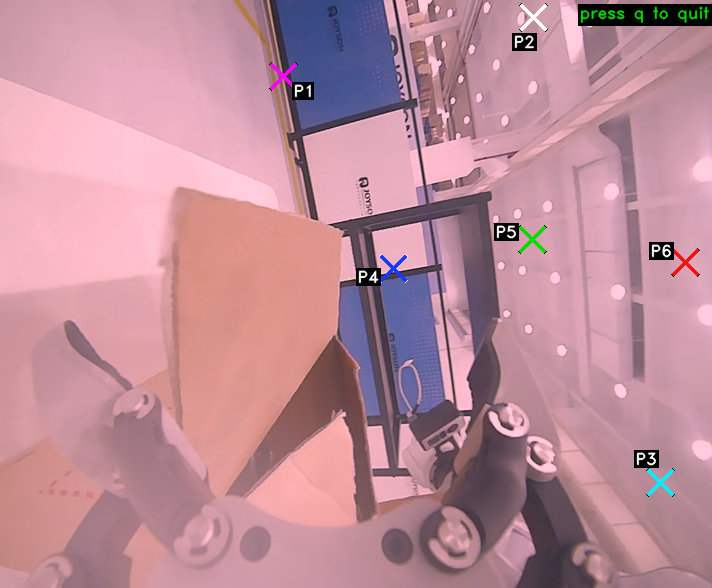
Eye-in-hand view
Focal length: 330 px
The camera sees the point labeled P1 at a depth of 2.9 meters.
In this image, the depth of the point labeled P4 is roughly 3.1 meters.
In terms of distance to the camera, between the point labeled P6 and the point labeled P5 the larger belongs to the point labeled P5.
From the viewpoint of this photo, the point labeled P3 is 4.5 meters away.
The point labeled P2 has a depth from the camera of 4.6 meters.
